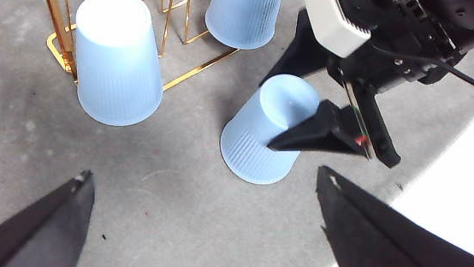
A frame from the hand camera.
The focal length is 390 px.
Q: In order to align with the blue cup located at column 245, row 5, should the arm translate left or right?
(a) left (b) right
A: (b)
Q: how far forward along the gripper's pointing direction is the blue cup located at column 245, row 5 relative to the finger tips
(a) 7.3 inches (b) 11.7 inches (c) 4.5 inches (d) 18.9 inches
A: (b)
